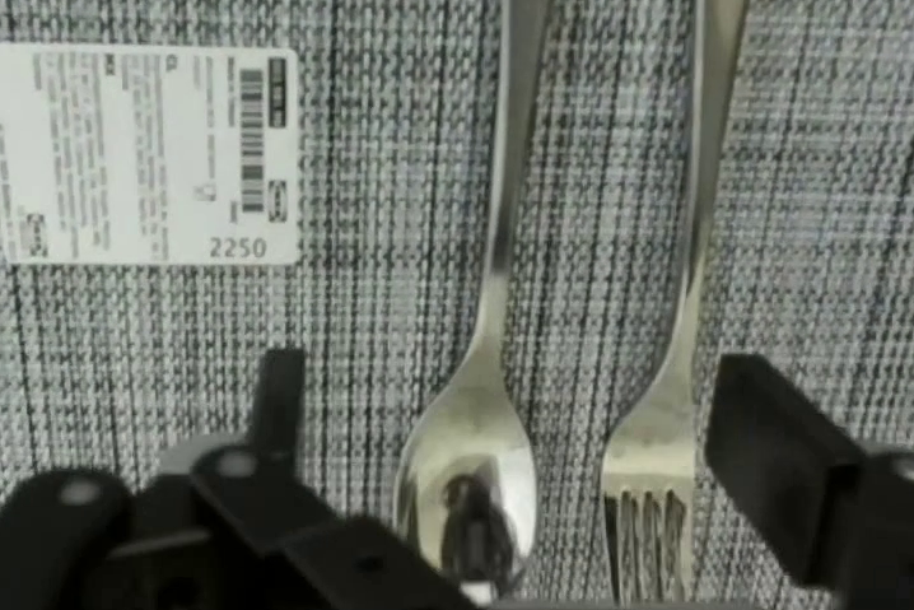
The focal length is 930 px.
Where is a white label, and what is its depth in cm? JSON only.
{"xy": [140, 154], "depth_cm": 18.8}
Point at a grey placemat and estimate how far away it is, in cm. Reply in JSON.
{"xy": [913, 91], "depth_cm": 19.1}
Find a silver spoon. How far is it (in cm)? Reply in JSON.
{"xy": [507, 191], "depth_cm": 19.4}
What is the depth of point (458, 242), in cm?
19.8
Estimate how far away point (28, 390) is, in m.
0.206
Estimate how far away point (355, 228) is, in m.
0.195
